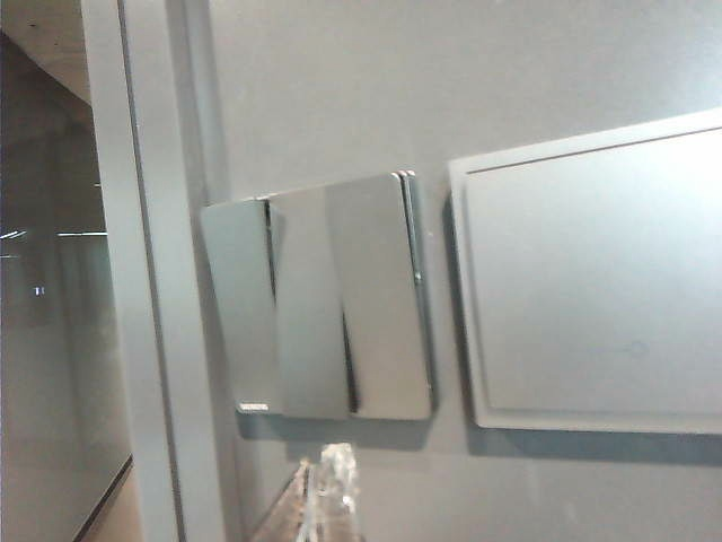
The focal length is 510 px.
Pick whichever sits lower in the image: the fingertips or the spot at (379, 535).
the spot at (379, 535)
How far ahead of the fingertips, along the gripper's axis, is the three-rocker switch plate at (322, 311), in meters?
approx. 0.084 meters
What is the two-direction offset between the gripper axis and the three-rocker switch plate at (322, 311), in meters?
left: 0.009 meters / down: 0.025 meters
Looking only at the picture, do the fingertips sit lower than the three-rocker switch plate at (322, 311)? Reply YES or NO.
YES
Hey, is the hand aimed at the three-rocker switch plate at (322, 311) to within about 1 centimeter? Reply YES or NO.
NO
